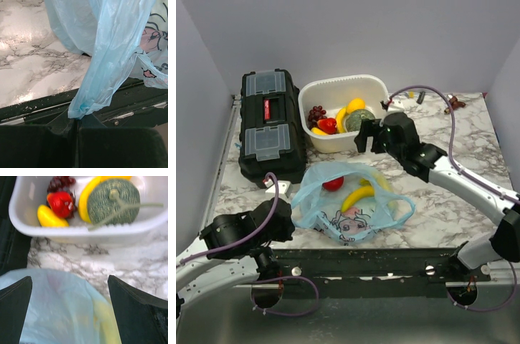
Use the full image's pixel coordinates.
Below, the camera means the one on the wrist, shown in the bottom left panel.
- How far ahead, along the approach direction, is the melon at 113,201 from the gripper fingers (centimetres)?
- Something like 19 cm.
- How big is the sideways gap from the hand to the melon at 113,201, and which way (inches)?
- Just about 3 in to the right.
